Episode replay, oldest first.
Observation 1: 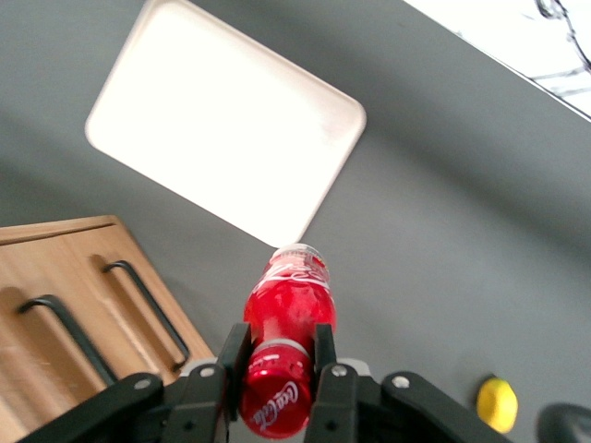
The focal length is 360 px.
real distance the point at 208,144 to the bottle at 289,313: 18 in
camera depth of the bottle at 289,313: 6 in
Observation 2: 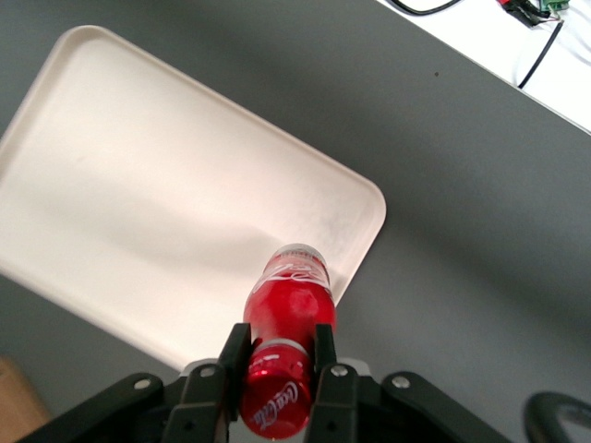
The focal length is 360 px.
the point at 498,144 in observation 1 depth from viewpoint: 23 in
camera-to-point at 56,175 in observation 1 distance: 22 in
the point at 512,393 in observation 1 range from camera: 23 in
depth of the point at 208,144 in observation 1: 22 in
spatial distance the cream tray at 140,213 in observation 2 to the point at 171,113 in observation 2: 4 in
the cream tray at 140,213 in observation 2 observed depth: 15 in
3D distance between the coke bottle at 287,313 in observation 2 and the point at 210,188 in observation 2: 10 in
